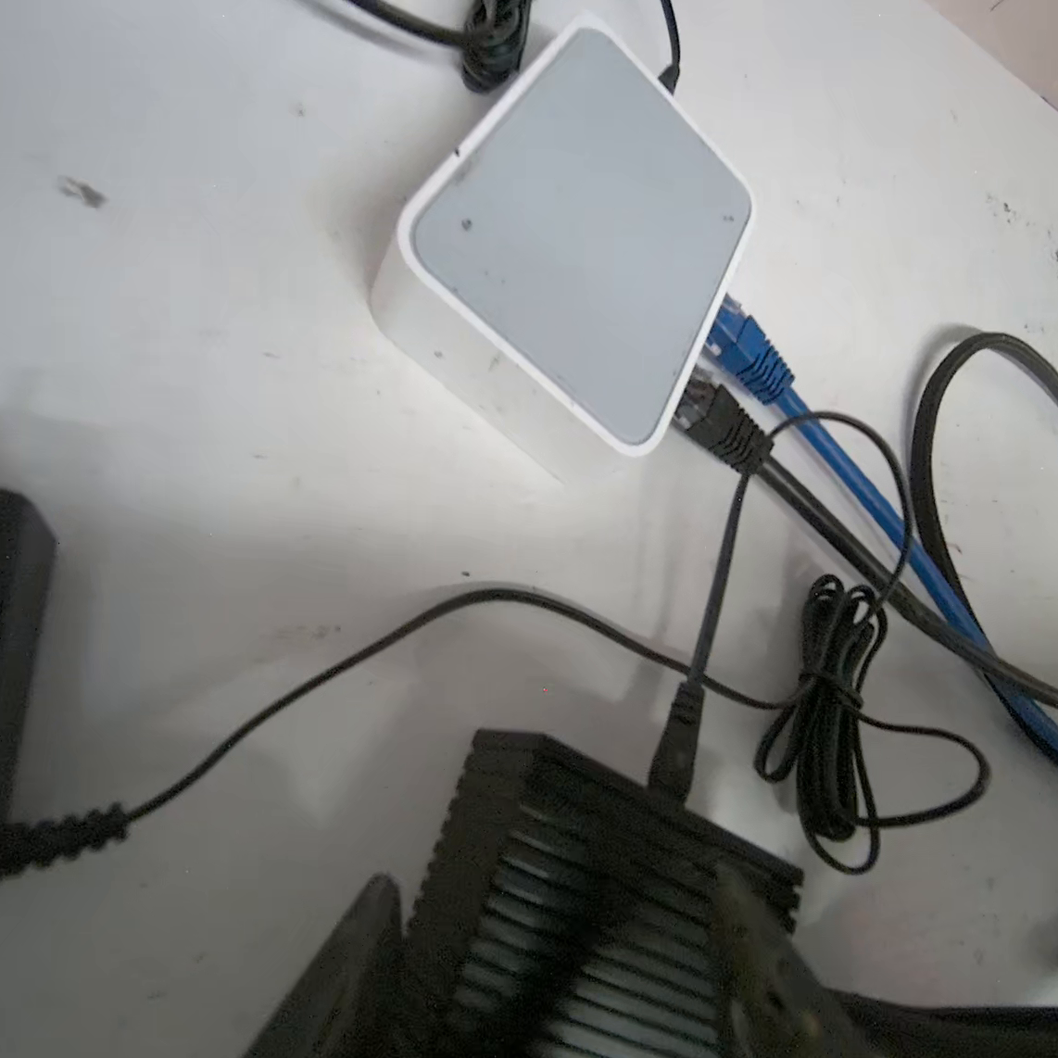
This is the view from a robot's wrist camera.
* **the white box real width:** 7 cm
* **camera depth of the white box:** 14 cm
